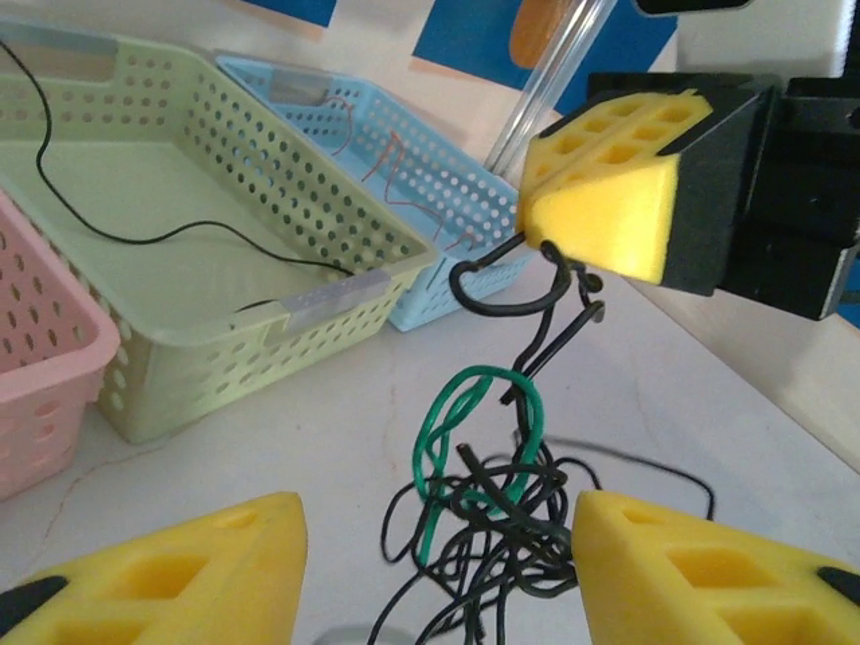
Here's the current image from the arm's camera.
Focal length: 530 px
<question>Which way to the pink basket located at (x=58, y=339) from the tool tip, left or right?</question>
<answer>left</answer>
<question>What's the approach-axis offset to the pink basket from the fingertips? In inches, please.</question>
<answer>~4.5 in</answer>
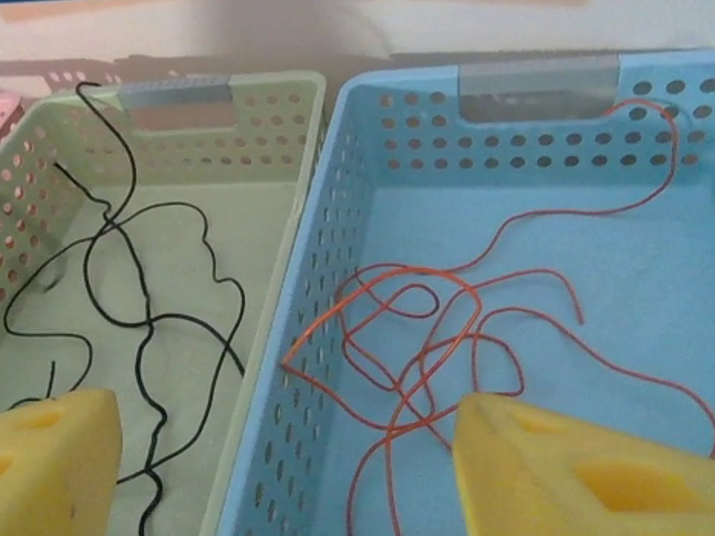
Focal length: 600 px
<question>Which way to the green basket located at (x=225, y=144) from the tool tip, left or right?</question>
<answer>left</answer>
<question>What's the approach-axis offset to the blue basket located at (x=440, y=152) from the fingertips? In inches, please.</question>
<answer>~10.5 in</answer>
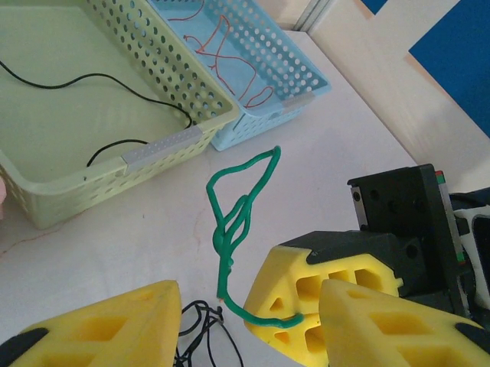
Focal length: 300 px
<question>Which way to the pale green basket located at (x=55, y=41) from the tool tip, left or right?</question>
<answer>left</answer>
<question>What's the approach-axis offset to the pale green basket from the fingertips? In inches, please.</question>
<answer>~12.4 in</answer>
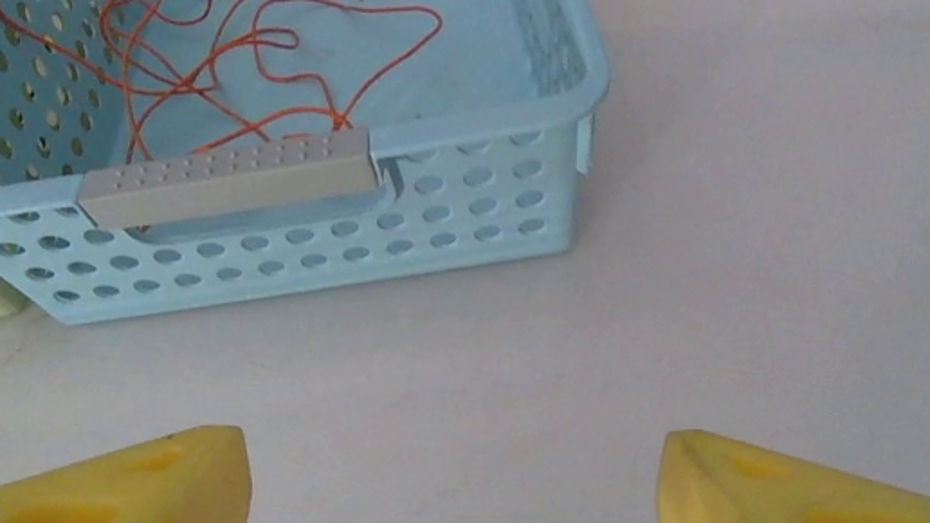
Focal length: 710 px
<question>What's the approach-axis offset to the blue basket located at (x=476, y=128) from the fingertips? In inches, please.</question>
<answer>~4.0 in</answer>
